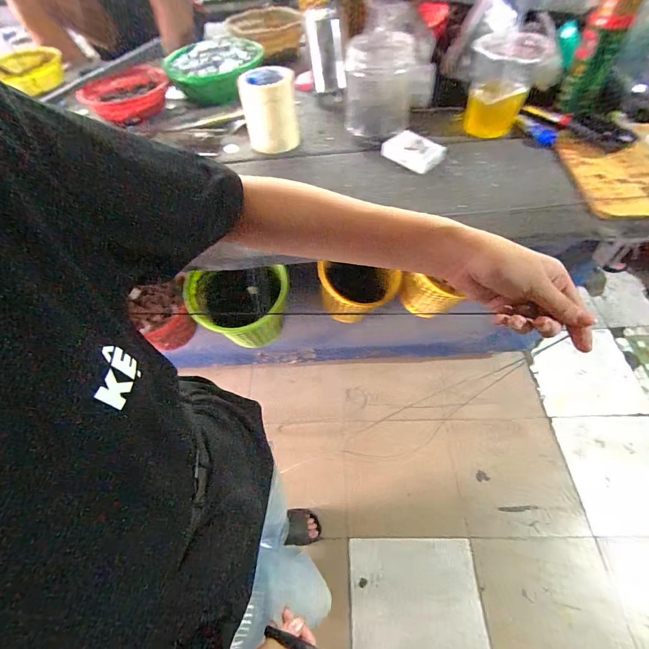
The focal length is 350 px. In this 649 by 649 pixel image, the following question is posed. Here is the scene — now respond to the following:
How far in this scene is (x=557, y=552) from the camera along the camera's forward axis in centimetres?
121.5

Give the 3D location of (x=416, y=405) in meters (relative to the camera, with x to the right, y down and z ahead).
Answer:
(0.406, 0.359, 1.539)

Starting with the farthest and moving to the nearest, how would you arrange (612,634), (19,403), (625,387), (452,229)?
(625,387) → (612,634) → (19,403) → (452,229)

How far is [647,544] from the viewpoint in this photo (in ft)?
4.087

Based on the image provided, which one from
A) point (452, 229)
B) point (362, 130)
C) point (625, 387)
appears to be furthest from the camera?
point (625, 387)

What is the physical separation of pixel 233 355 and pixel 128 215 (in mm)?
1171

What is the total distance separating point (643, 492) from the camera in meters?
1.345

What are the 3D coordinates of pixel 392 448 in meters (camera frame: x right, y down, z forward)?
(0.287, 0.522, 1.460)

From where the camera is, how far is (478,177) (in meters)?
0.623

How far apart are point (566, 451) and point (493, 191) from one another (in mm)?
1318

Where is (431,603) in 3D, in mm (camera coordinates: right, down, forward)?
(354, 922, 1149)

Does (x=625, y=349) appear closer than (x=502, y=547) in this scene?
No

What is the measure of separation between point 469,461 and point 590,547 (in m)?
0.459

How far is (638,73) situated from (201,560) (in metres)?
1.045

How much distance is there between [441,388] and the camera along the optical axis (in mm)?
1568

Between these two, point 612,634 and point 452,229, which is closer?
point 452,229

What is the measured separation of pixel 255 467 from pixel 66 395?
0.237 m

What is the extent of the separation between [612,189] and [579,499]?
1.245 metres

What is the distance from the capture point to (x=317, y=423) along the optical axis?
4.976 ft

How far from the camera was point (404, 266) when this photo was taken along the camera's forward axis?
33.5 cm

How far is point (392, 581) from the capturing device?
1184 mm

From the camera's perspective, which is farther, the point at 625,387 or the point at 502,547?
the point at 625,387

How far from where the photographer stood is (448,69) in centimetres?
75.7
